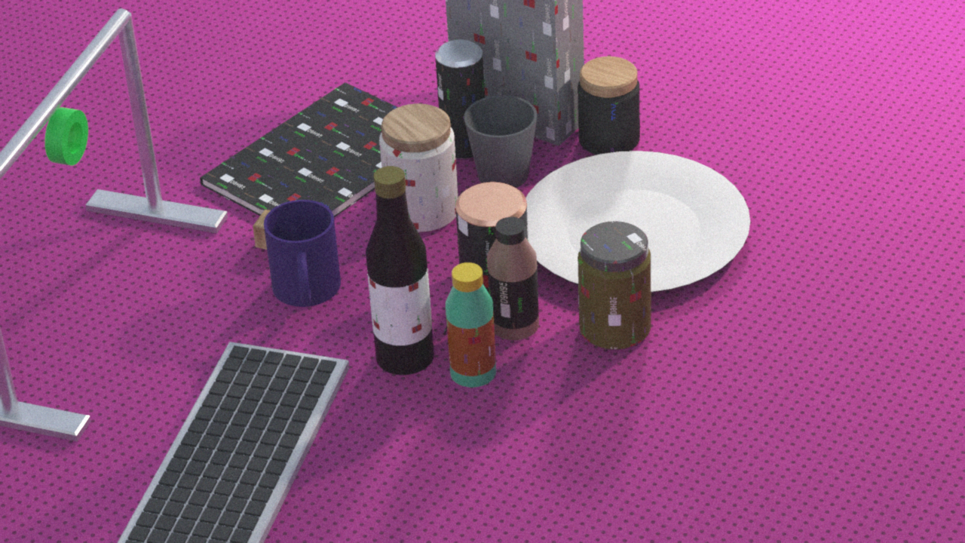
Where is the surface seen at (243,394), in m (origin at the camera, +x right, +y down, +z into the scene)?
(-0.240, 0.124, 2.281)

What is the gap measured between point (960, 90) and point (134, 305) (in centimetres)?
99.3

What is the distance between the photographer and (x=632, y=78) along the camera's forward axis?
2540 millimetres

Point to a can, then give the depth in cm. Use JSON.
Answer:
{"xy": [459, 87], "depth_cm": 253.3}

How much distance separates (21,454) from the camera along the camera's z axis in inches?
88.58

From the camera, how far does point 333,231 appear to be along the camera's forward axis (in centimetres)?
238.2

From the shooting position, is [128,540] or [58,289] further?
[58,289]

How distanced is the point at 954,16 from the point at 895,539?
902 millimetres

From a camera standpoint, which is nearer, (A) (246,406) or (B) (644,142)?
(A) (246,406)

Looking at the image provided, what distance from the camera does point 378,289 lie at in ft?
7.39

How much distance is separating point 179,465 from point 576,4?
710 millimetres

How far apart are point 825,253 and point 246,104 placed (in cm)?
72.4

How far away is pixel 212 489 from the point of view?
7.145ft

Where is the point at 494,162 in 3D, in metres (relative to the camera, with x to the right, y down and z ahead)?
(0.013, -0.121, 2.522)

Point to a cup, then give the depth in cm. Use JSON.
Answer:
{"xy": [501, 138], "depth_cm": 249.3}

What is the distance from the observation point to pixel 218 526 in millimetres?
2136

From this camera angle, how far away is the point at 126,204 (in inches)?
100.13

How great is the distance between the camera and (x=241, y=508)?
215.2cm

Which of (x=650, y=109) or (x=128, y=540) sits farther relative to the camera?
(x=650, y=109)
